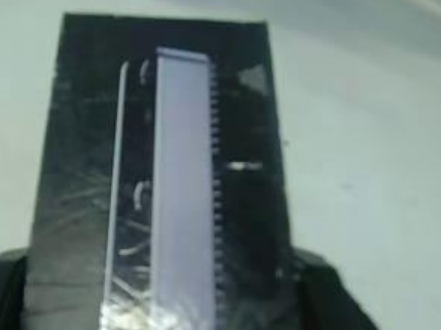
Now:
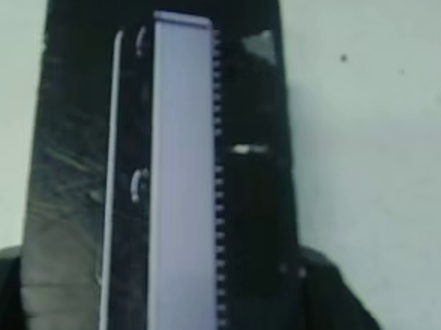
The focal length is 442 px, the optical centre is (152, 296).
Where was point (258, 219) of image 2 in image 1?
moved
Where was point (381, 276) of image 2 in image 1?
hidden
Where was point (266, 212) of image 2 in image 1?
moved
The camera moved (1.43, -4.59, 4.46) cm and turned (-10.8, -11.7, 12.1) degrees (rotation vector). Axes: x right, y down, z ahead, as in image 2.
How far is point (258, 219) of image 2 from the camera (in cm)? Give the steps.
Same point in image 1: it moved, so can't triangulate
Depth by eye ≈ 9.1 cm
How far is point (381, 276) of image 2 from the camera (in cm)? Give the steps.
Same point in image 1: hidden, so can't triangulate
Depth by eye ≈ 11.5 cm
